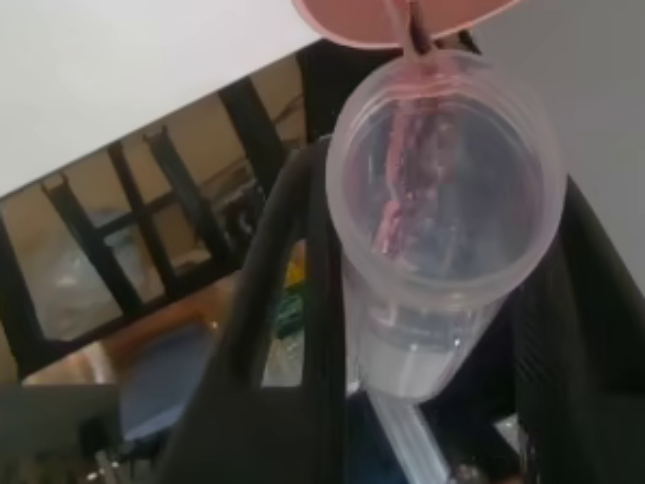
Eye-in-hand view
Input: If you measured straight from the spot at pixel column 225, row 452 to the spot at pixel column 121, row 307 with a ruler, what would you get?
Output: 34.6in
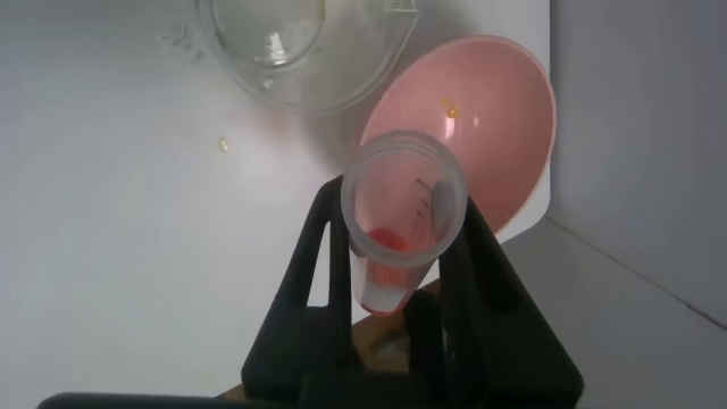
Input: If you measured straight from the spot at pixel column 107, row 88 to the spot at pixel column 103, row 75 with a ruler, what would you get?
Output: 0.3in
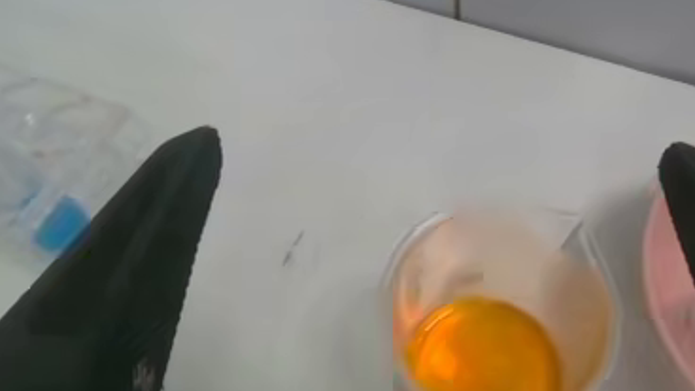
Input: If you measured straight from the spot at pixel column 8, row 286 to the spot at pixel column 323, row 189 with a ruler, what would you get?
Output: 7.2in
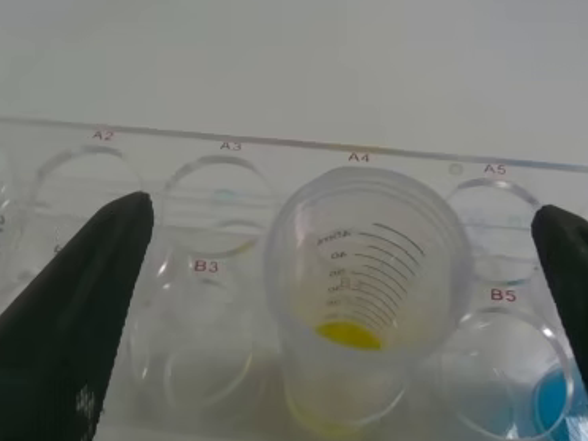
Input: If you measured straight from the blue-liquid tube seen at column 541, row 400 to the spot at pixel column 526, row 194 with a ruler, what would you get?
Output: 3.9in
